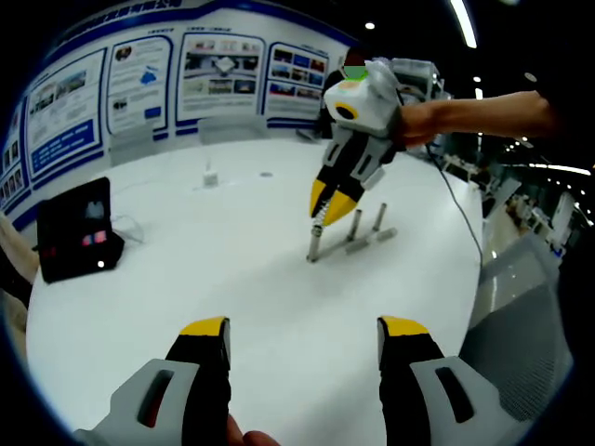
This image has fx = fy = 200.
Guess how far the point at (x=314, y=295) is from the lens.
[A] 2.4 inches [B] 9.2 inches [C] 18.2 inches [D] 4.7 inches
Answer: B
Guess how far the spring @ (x=321, y=218) is from the lens.
[A] 47.4 inches [B] 21.5 inches [C] 9.8 inches [D] 4.5 inches
Answer: C
Guess how far the point at (x=467, y=177) is from the lens.
[A] 87.8 inches [B] 156.1 inches [C] 49.4 inches [D] 27.7 inches
Answer: B
Guess how far the point at (x=400, y=227) is from the lens.
[A] 7.2 inches [B] 15.8 inches
Answer: B
Guess how far the point at (x=395, y=70) is from the lens.
[A] 65.7 inches [B] 38.6 inches
Answer: A
